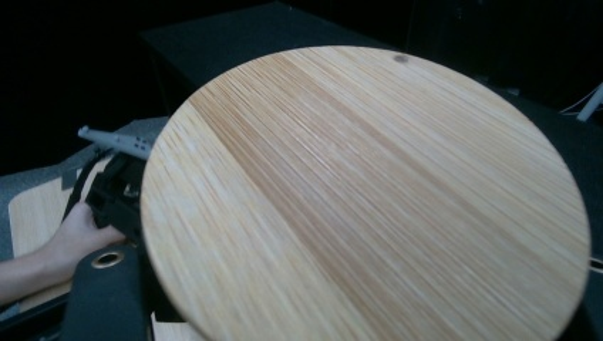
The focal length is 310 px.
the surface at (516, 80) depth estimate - 2.33m.
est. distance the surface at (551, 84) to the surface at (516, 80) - 0.22m.
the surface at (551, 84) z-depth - 2.25m.
